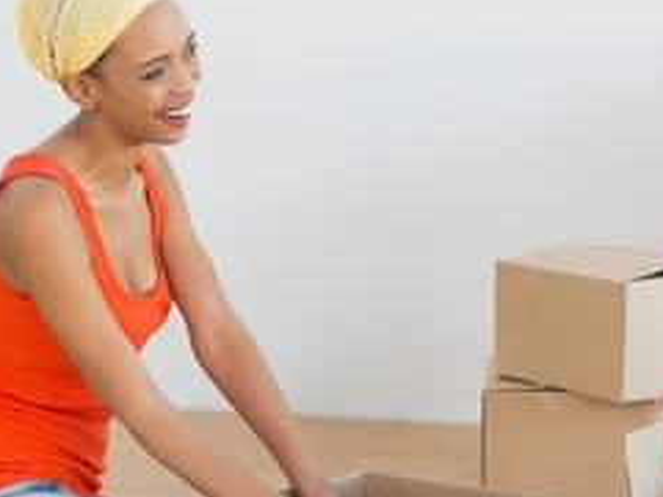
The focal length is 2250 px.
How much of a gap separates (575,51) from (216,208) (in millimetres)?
714

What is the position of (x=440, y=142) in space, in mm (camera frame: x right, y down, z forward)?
(190, -185, 3916)

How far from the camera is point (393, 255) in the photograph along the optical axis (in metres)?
3.98

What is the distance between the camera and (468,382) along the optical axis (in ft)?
13.0

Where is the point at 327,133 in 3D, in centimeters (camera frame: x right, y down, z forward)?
(-1, -20, 398)

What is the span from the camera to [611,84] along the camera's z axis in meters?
3.82

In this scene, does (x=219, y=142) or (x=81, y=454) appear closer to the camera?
(x=81, y=454)

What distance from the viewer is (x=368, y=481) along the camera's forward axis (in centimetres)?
285

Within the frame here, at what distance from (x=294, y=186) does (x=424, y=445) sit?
542 mm

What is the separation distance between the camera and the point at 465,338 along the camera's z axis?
156 inches

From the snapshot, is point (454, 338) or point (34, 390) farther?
point (454, 338)

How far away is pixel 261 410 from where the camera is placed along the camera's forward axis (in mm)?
2832

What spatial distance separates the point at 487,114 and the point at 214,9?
53 centimetres

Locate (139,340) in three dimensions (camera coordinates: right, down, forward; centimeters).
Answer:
(-23, 11, 276)

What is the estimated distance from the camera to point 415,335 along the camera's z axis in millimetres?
3989

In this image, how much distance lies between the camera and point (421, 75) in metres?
3.91

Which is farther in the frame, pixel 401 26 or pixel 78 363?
pixel 401 26

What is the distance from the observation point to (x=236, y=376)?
2.86 metres

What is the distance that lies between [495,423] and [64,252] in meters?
0.99

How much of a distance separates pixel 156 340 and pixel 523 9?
908mm

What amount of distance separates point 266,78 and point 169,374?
0.57 metres
